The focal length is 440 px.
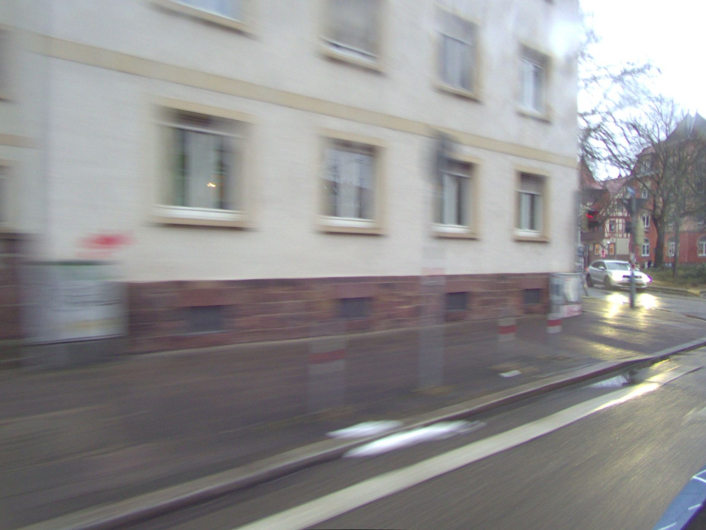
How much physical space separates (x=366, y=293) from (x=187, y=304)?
321cm

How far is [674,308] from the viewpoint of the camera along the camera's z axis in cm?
1533

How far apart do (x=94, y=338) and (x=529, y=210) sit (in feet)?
33.4

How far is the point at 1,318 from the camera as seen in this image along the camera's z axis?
541 cm

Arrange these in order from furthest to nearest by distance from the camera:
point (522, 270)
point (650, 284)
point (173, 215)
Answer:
1. point (650, 284)
2. point (522, 270)
3. point (173, 215)

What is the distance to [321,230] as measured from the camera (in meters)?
7.77

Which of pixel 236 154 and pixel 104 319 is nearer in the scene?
pixel 104 319

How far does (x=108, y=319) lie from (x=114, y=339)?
42 centimetres

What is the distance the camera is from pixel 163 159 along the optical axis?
6.39 meters

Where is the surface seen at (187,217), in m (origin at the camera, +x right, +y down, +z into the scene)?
(-2.45, -0.67, 6.50)

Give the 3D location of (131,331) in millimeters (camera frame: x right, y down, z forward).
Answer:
(-3078, 891, 6111)

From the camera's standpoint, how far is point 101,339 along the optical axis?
18.5 ft

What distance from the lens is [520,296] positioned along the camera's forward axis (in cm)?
1067

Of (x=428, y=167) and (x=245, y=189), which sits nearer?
(x=245, y=189)

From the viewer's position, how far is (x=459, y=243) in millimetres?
9604

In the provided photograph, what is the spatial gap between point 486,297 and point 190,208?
6.60 metres

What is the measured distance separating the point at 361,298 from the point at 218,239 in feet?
9.33

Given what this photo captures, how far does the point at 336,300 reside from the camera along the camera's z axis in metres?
7.88

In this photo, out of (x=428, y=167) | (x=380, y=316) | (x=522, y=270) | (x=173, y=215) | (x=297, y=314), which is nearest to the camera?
(x=173, y=215)

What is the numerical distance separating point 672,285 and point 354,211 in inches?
874

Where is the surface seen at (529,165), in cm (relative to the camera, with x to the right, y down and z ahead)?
(437, -237, 1081)

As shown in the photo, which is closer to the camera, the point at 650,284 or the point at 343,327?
the point at 343,327

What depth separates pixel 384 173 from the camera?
8470 millimetres
